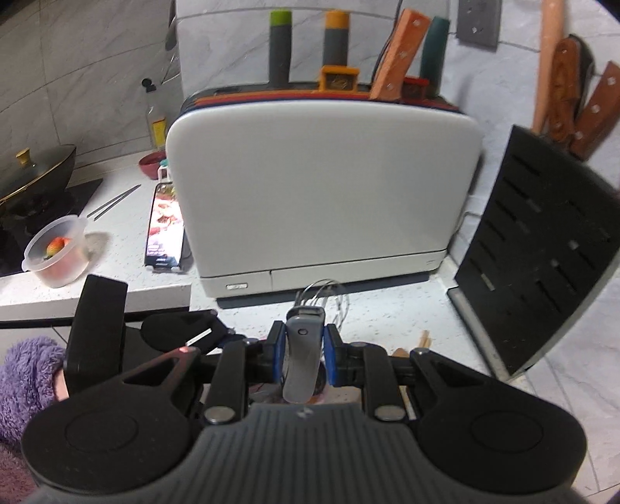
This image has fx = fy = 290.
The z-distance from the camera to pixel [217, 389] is 6.5 centimetres.
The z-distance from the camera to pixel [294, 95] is 25.9 centimetres.
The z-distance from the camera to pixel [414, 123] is 27.1 centimetres.
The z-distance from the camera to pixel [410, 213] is 36.0 centimetres.
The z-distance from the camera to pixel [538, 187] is 19.9 centimetres.
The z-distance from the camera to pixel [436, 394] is 6.3 centimetres.
